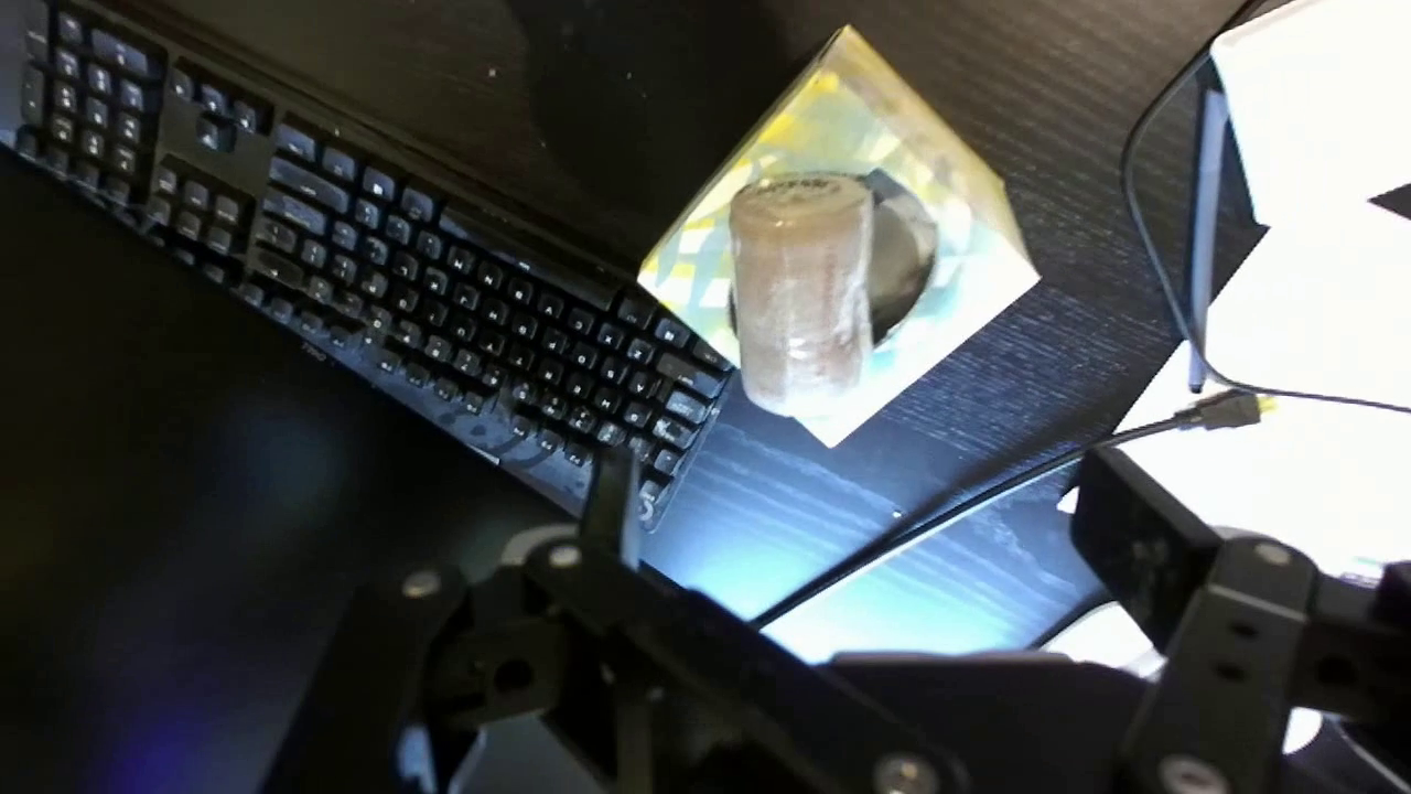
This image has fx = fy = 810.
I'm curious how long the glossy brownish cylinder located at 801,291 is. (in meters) 0.093 meters
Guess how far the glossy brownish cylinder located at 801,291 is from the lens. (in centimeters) 28.4 centimeters
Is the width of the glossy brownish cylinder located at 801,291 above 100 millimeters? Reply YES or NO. NO
